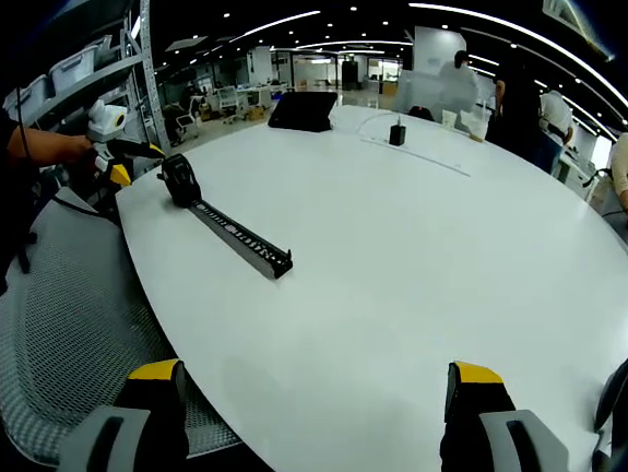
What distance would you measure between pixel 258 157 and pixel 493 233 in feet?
1.565

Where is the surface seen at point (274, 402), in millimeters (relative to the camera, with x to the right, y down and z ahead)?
(-30, 124, 139)

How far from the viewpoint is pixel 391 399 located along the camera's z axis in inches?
5.35

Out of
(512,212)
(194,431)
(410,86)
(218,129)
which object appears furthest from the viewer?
(218,129)

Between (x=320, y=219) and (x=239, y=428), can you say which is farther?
(x=320, y=219)

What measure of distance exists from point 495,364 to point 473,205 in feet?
0.894

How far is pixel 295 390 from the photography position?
0.147m

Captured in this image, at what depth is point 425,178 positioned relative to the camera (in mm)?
393

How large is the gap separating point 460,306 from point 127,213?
585 millimetres

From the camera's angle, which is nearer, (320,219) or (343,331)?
(343,331)

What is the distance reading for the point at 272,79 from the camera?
4612 mm

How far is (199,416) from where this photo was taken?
12.2 cm

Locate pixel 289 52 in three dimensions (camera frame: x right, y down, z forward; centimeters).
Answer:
(-58.7, -448.2, 431.8)

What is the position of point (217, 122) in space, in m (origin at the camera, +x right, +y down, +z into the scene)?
(-1.847, -2.209, 3.820)

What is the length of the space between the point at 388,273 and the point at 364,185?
18.7cm

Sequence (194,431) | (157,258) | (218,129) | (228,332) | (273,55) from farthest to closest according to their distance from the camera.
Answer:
1. (273,55)
2. (218,129)
3. (157,258)
4. (228,332)
5. (194,431)

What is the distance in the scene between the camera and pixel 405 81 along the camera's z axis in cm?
103.4

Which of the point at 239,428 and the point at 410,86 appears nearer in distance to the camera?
the point at 239,428

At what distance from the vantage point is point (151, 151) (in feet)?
1.169

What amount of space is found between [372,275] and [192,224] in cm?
26.4

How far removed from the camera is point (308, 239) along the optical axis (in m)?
0.274

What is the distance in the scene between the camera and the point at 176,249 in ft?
0.899

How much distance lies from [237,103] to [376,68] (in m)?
3.510
